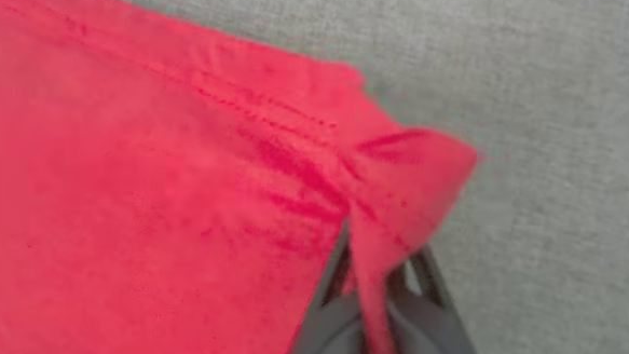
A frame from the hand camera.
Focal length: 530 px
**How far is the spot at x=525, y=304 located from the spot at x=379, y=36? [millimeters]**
Approximately 97 mm.

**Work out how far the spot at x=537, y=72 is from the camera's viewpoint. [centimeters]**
Approximately 16.2 cm.

